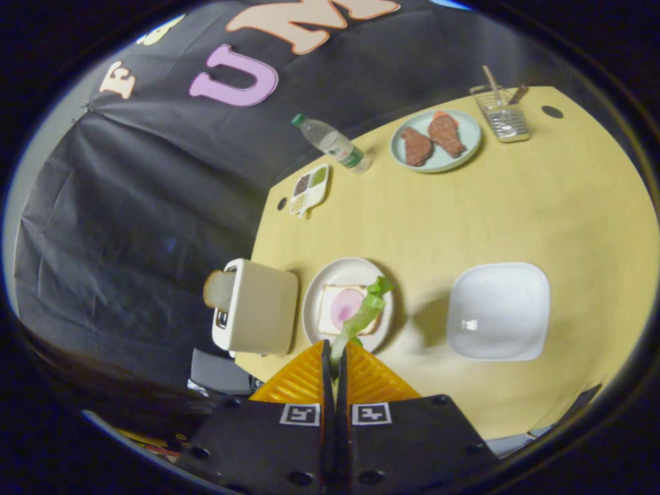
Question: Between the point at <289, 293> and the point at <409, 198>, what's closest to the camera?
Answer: the point at <409, 198>

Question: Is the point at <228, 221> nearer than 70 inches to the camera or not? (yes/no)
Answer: yes

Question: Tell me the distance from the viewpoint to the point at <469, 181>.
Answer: 12.7 inches

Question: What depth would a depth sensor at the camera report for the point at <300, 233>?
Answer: 24.2 inches

